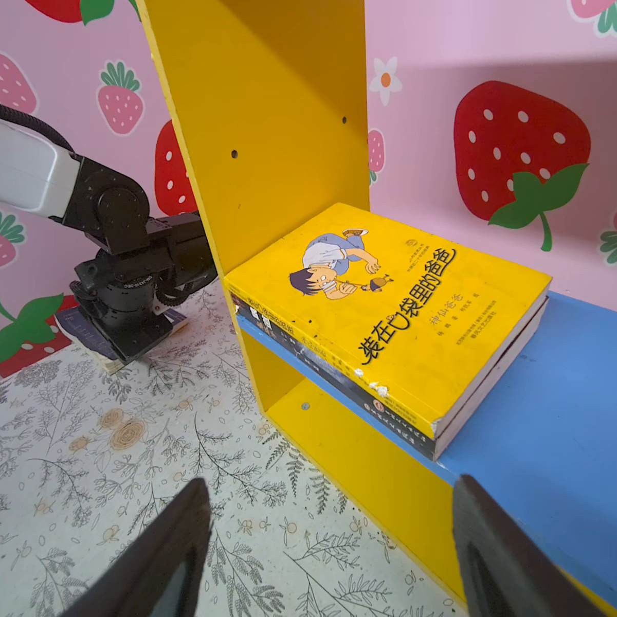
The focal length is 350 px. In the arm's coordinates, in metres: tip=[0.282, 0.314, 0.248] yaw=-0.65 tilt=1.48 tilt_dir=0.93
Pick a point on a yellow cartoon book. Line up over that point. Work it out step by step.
Yellow cartoon book: at (403, 313)
Going straight down, the gripper lands: below the picture
Error right in the picture ≈ 0.048 m
Error up in the picture ≈ 0.137 m
Picture right, in the arm's axes = (cos(yaw), sin(yaw)) = (cos(-0.65), sin(-0.65)) = (0.796, -0.605)
Picture up, in the arm's axes = (-sin(yaw), cos(yaw)) = (0.605, 0.796)
Move = error right × picture right + error up × picture up = 0.048 × (0.796, -0.605) + 0.137 × (0.605, 0.796) = (0.121, 0.080) m
Goal = tip + move = (0.282, 0.314) + (0.121, 0.080) = (0.403, 0.394) m
Length of the move = √(0.121² + 0.080²) = 0.145 m
Lined up to begin with (within 0.02 m)? 0.145 ≥ 0.02, so no
